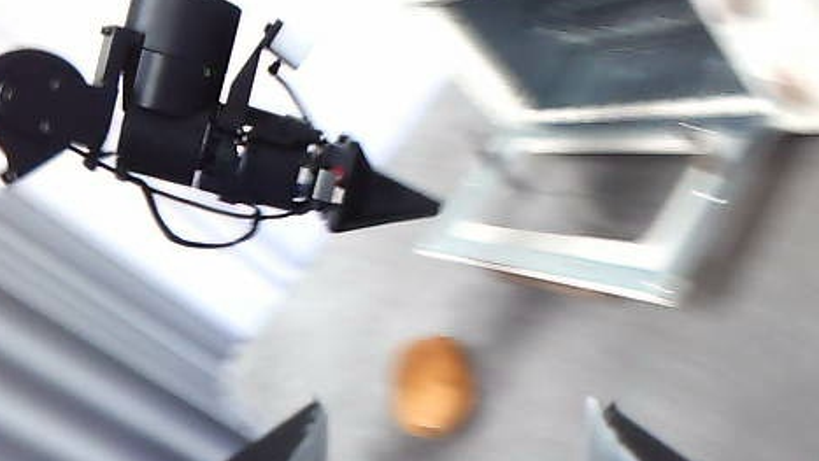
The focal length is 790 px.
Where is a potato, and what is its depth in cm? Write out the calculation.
Pixel: (434, 384)
Edge pixels: (434, 335), (434, 437)
Apparent size = 437 - 335 = 102 px
Physical size ≈ 8.1 cm
Distance = focal length × physical size / apparent size = 790 × 8.1 / 102 = 62.7 cm
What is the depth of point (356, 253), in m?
0.891
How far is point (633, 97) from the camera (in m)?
0.663
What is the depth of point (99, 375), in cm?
149.1
